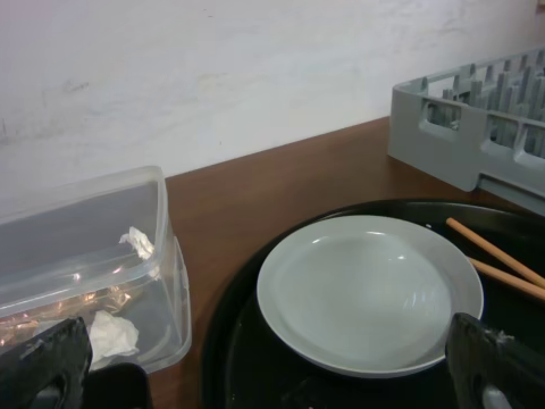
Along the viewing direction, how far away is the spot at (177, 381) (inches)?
Approx. 11.2 in.
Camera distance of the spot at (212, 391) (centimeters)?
Approx. 26.1 cm.
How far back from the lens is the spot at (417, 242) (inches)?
Approx. 14.3 in.
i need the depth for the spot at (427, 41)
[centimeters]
Approx. 68.9 cm.
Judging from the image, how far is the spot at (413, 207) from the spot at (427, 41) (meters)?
Approx. 0.436 m.
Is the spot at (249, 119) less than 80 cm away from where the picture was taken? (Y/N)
Y.
